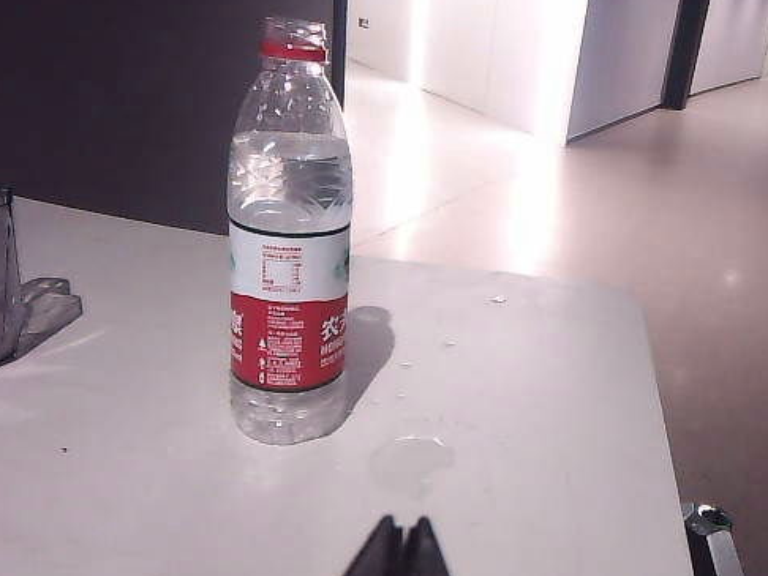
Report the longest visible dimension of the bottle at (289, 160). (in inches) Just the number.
8.9

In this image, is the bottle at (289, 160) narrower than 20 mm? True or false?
false

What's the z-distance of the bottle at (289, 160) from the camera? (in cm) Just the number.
35.0

